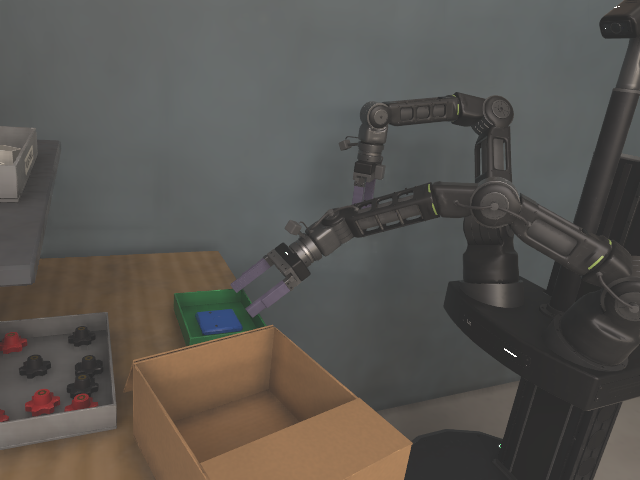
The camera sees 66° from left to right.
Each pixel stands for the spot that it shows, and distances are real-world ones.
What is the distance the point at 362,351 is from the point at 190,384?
1.24 metres

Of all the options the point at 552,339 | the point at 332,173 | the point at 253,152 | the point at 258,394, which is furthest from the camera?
the point at 332,173

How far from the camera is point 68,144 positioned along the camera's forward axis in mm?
1258

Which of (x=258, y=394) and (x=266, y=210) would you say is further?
(x=266, y=210)

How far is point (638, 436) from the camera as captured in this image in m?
2.13

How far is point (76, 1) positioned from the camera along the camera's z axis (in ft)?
3.81

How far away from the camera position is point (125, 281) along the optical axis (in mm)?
1225

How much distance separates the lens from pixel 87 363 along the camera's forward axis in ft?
2.78

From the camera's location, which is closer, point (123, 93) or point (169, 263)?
point (123, 93)

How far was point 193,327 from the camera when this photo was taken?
3.433ft

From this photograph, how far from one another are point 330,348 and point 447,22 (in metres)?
1.21

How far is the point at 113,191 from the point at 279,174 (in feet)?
1.58

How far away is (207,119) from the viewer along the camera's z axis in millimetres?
1379

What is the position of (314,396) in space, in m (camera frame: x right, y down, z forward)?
(-0.009, 0.244, 0.762)

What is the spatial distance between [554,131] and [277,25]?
3.975 feet

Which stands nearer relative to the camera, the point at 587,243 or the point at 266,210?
the point at 587,243

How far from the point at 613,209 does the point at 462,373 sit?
1278 millimetres

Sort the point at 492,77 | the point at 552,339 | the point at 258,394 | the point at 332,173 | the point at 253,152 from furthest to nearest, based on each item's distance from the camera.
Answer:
1. the point at 492,77
2. the point at 332,173
3. the point at 253,152
4. the point at 552,339
5. the point at 258,394

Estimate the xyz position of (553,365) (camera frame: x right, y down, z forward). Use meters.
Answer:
(0.476, 0.256, 0.998)

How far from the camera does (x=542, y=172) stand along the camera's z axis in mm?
1999

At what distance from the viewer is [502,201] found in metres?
0.94

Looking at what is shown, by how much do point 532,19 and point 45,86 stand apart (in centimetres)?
156.1

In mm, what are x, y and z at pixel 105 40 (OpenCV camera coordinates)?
(-531, -494, 1213)
